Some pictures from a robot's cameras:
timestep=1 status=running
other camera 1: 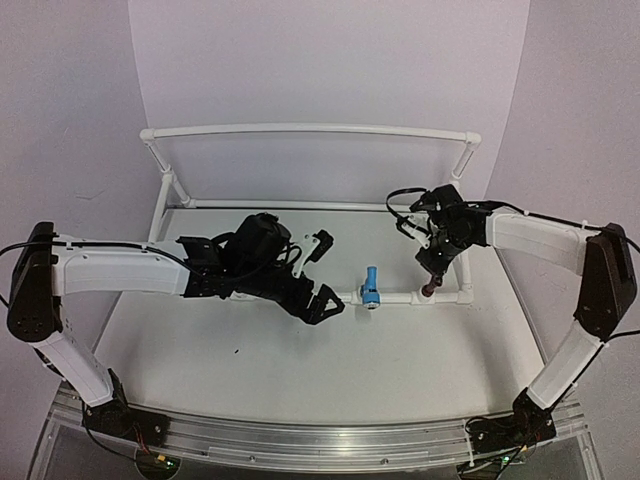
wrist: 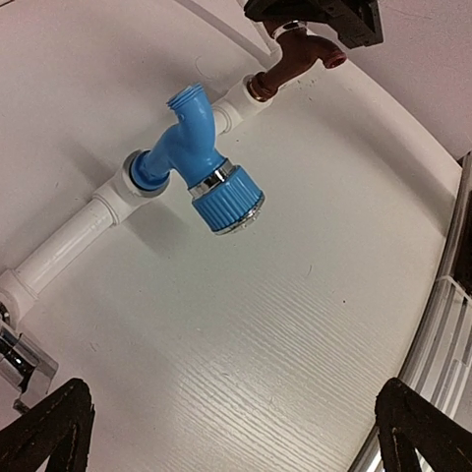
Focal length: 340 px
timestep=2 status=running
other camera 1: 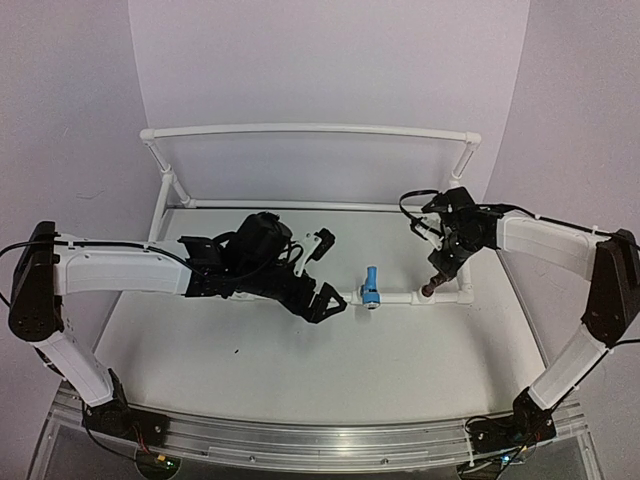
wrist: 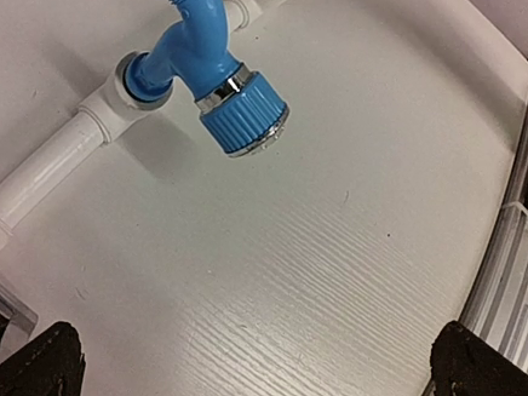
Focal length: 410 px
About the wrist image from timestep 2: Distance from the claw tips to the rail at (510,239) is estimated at 35.2 cm.
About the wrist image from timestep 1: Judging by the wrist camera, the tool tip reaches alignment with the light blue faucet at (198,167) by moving up.
